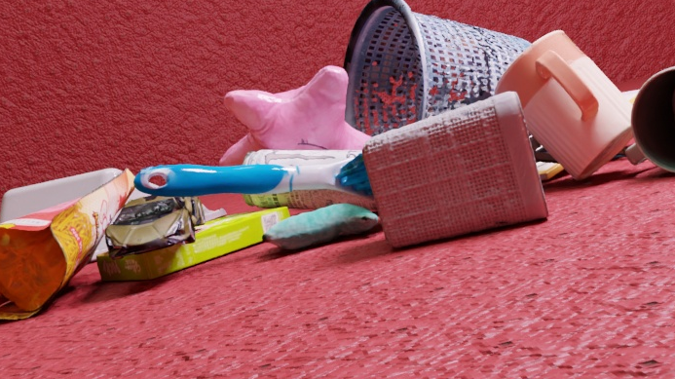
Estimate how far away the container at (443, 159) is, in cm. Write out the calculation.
Edges: (372, 193), (532, 150)
Physical size ~ 12.0 cm
Apparent size = sqrt((532 - 372)**2 + (193 - 150)**2) = 166 px
Focal length ~ 890 px
Depth = focal length * physical size / apparent size = 890 * 12.0 / 166 = 64.3 cm
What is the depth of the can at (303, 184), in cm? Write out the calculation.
Edges: (243, 195), (372, 195)
Physical size ~ 12.4 cm
Apparent size = 372 - 243 = 129 px
Depth = focal length * physical size / apparent size = 890 * 12.4 / 129 = 85.6 cm
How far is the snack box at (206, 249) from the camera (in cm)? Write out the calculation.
Edges: (100, 274), (290, 213)
Physical size ~ 18.2 cm
Apparent size = sqrt((290 - 100)**2 + (274 - 213)**2) = 200 px
Depth = focal length * physical size / apparent size = 890 * 18.2 / 200 = 81.0 cm
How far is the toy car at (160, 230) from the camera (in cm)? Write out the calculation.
Edges: (104, 232), (203, 213)
Physical size ~ 8.5 cm
Apparent size = sqrt((203 - 104)**2 + (232 - 213)**2) = 101 px
Depth = focal length * physical size / apparent size = 890 * 8.5 / 101 = 74.9 cm
